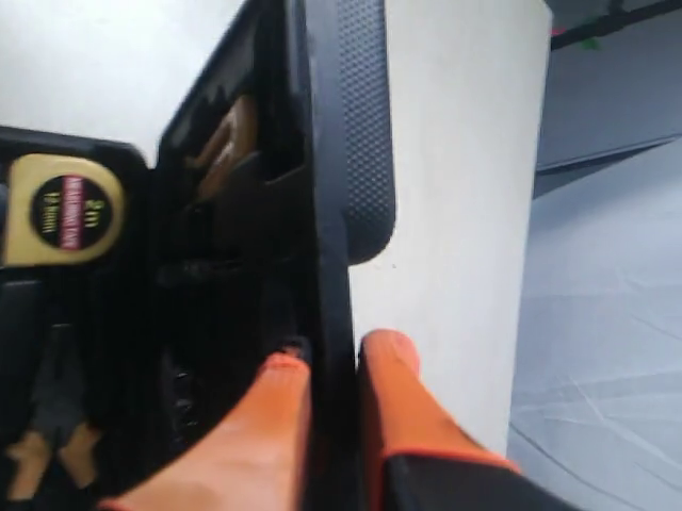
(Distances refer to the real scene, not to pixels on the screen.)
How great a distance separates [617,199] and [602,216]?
2.9cm

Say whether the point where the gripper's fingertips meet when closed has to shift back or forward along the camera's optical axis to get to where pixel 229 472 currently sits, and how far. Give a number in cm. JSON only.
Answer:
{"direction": "back", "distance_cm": 5.4}

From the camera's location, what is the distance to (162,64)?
384mm

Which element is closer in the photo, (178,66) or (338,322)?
(338,322)

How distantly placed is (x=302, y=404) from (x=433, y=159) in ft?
1.76

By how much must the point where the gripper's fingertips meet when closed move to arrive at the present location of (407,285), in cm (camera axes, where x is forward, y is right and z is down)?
(42.0, 7.1, 2.4)

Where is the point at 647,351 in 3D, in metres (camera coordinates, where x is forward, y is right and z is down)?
(0.603, 0.350, 0.137)

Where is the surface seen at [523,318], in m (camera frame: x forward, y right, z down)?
(0.734, 0.256, 0.121)

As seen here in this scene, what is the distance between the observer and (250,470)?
0.07m

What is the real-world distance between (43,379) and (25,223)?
0.09m

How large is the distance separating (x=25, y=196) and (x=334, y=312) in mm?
242

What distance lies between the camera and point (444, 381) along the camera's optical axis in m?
0.56

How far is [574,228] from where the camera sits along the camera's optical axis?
0.74 meters

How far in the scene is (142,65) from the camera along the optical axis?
14.72 inches

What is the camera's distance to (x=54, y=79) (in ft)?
1.09

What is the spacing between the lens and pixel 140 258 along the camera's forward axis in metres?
0.32

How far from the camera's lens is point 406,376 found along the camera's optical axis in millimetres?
96

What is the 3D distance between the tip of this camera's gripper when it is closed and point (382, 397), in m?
0.03

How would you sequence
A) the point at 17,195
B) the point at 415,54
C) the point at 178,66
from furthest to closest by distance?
the point at 415,54
the point at 178,66
the point at 17,195

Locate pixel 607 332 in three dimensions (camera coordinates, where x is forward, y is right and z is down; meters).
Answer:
(0.644, 0.326, 0.123)

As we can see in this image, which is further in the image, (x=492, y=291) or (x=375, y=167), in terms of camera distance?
(x=492, y=291)

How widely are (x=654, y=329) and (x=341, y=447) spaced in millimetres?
620

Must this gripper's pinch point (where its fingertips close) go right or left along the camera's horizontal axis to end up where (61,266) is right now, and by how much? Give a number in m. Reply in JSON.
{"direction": "left", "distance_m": 0.152}

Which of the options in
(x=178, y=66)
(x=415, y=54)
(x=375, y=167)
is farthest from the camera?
(x=415, y=54)

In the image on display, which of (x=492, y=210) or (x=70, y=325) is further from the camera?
(x=492, y=210)

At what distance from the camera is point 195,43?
406 mm

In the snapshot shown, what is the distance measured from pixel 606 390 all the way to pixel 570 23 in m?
0.56
